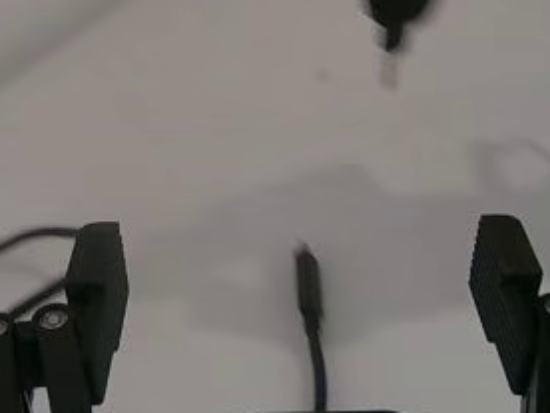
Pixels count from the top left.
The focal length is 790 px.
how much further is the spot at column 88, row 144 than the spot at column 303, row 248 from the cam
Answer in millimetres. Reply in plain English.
Taking the spot at column 303, row 248 as the reference, the spot at column 88, row 144 is farther away by 89 mm.
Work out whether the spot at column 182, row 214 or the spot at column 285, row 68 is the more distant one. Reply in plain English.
Checking the spot at column 182, row 214 against the spot at column 285, row 68, the farther from the camera turns out to be the spot at column 285, row 68.
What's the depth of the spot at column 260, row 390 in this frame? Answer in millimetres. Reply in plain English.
The spot at column 260, row 390 has a depth from the camera of 364 mm.
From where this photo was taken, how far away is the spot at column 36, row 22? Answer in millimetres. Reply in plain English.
The z-distance from the camera to the spot at column 36, row 22 is 521 mm.
